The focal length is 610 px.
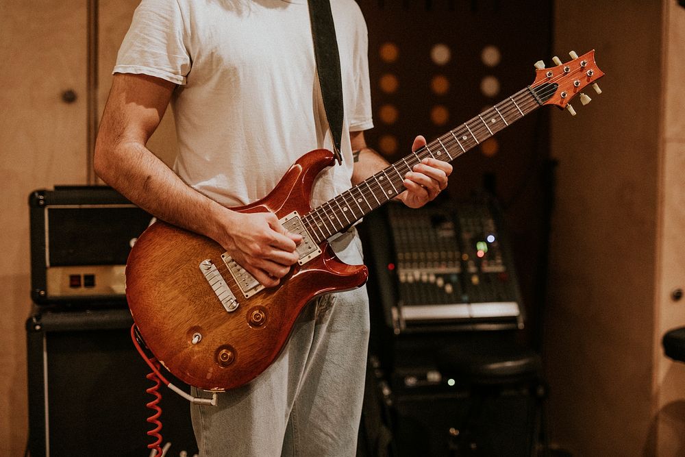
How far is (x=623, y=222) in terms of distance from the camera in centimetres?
258

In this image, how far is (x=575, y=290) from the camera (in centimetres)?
291

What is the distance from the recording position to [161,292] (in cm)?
129

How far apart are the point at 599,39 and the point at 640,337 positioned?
51.8 inches

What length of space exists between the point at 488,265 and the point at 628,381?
2.46 ft

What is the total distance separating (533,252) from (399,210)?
0.95 m

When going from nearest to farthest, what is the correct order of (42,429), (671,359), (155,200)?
(155,200), (42,429), (671,359)

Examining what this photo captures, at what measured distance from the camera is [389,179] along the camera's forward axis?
1.44 metres

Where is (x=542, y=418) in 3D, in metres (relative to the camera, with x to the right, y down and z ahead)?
(0.76, 0.73, 2.33)

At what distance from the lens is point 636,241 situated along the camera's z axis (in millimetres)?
2500

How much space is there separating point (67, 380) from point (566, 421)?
89.1 inches

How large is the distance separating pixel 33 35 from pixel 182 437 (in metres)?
1.59

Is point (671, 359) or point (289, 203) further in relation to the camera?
point (671, 359)

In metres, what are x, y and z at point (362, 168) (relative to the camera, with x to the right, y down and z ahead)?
(0.06, -0.17, 1.71)

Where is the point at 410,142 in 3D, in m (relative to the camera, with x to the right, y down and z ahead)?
(0.34, -0.43, 3.04)

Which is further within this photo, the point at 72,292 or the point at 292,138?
the point at 72,292

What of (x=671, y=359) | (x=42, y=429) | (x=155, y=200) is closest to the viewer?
(x=155, y=200)

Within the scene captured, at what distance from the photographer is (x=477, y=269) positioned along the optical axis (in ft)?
8.28

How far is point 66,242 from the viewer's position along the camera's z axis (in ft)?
6.24

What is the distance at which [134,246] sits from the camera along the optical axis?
133cm

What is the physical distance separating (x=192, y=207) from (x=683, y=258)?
201 centimetres

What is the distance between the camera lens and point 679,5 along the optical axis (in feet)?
7.71

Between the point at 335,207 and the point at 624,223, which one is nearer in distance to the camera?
the point at 335,207
